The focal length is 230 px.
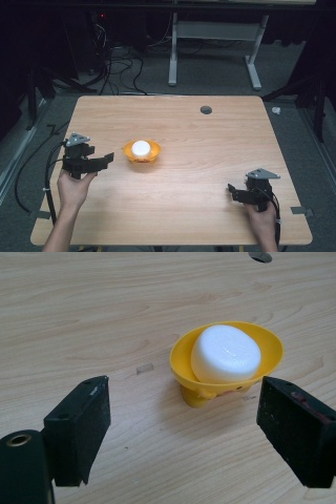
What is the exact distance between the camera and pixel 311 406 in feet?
0.242

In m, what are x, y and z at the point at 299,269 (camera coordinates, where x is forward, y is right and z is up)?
(0.454, 0.261, 0.216)

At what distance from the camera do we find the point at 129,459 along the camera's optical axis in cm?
20.8

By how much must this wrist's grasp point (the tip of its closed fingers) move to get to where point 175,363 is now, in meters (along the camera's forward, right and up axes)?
(0.106, -0.001, 0.020)

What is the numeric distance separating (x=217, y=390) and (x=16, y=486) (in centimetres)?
17.6

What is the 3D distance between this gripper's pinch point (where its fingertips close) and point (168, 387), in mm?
144

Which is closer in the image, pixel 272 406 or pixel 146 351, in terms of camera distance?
pixel 272 406

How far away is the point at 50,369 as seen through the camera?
244mm

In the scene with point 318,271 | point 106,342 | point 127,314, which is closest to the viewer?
point 106,342

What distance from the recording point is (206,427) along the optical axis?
0.237 metres

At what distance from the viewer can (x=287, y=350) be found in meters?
0.320

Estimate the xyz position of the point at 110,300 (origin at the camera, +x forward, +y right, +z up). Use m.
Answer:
(0.318, -0.081, 0.109)

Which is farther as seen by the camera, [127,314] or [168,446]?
[127,314]

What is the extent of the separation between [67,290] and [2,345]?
4.63 inches

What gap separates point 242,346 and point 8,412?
9.16 inches

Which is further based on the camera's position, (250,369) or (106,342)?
(106,342)

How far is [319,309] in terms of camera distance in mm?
388

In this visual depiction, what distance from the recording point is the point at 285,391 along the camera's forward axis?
8.4 cm

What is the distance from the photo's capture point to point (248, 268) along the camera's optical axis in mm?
425

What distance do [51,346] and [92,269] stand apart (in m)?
0.161

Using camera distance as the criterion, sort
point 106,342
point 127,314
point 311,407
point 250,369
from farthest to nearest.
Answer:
1. point 127,314
2. point 106,342
3. point 250,369
4. point 311,407

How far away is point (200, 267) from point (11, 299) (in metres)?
0.300

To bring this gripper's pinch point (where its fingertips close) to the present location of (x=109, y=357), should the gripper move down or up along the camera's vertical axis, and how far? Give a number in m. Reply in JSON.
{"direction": "up", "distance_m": 0.031}

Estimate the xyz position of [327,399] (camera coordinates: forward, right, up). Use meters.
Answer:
(0.283, 0.196, -0.027)

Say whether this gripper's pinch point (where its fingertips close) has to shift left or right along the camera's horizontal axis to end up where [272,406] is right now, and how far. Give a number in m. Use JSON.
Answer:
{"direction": "right", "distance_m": 0.033}

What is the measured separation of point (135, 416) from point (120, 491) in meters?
0.070

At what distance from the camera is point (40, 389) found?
0.754ft
